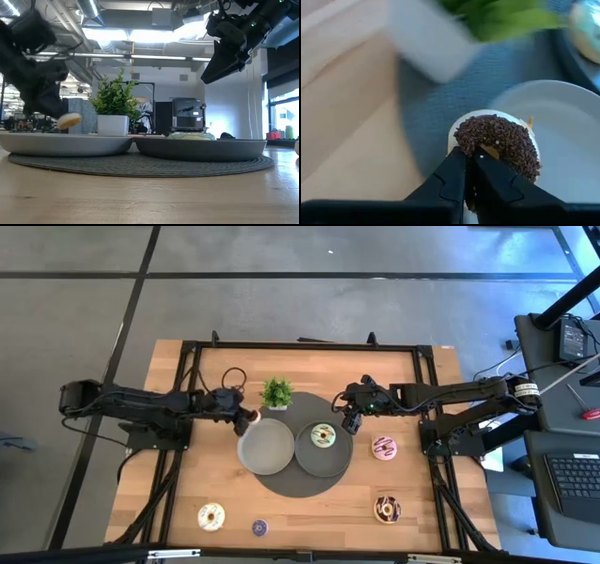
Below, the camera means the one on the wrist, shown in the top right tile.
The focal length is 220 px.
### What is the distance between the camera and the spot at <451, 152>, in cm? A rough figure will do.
That's 9 cm.

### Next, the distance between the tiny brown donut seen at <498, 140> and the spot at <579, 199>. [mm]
Just about 136 mm.

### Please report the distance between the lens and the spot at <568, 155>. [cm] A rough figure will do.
That's 20 cm.

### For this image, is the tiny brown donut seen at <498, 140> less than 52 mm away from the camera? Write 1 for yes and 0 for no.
0

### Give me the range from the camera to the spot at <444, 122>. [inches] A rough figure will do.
Its depth is about 7 in.

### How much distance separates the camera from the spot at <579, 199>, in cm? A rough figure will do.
About 19 cm.

